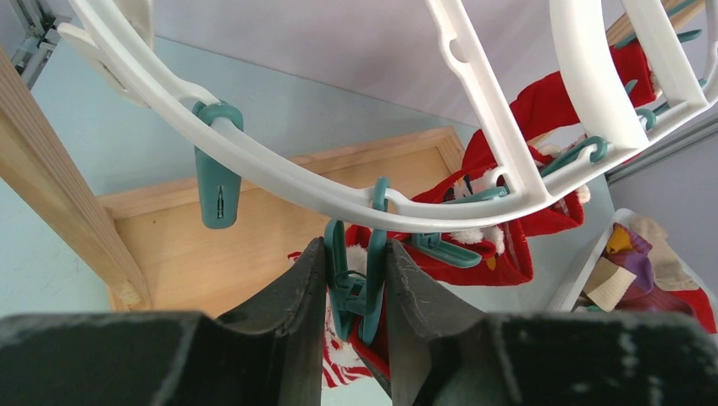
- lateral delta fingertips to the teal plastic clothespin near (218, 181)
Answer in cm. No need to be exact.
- left 4 centimeters
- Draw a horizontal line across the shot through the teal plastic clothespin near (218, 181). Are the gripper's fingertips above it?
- no
